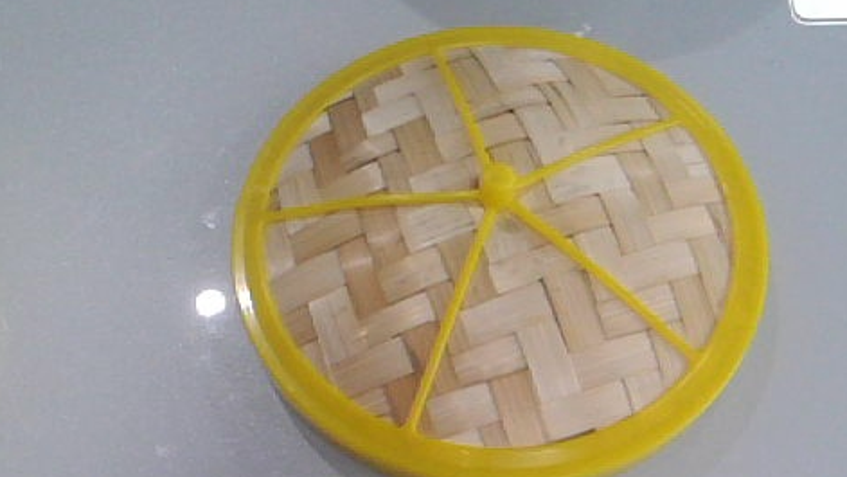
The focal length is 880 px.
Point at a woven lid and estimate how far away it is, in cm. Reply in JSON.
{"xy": [500, 234], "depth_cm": 34.5}
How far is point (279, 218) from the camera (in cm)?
36.8
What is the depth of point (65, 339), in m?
0.372
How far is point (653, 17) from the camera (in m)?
0.443
